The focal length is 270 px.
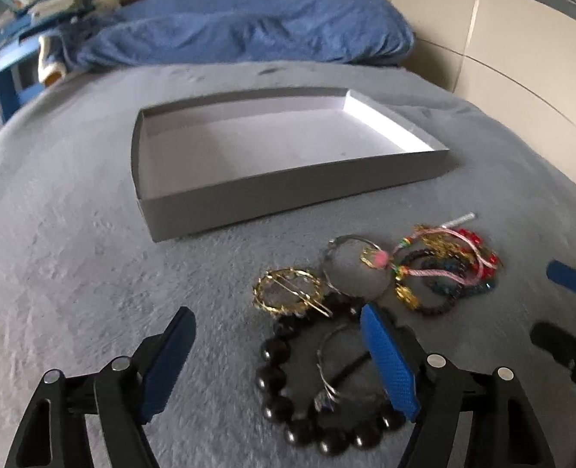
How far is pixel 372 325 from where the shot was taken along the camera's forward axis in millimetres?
100

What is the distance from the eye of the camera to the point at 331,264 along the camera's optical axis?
0.165m

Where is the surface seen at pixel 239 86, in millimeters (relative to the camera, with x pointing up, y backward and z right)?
(268, -423, -85)

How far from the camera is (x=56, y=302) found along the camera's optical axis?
12.1 centimetres

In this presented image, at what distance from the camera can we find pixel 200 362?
0.115 meters

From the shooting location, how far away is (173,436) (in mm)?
86

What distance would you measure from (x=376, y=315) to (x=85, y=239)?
201 millimetres

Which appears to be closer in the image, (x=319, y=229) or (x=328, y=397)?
(x=328, y=397)

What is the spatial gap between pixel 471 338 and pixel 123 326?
0.210 m

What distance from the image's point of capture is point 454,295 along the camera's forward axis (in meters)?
0.151

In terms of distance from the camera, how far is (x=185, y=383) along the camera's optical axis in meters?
0.106

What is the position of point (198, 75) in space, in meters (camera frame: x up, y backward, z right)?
(0.351, -0.488, -0.193)

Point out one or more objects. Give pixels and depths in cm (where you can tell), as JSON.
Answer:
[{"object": "gold round hair clip", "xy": [290, 290], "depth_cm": 14.9}, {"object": "empty grey box lid", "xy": [279, 189], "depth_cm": 17.2}, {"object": "black bead bracelet", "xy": [312, 412]}, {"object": "beige wardrobe", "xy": [517, 68]}]

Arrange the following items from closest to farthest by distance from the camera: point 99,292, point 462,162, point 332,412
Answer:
1. point 332,412
2. point 99,292
3. point 462,162

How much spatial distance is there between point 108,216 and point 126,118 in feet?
0.763

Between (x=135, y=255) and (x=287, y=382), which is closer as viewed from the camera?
(x=287, y=382)

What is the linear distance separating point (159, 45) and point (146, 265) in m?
0.857

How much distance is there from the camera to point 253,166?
233 mm
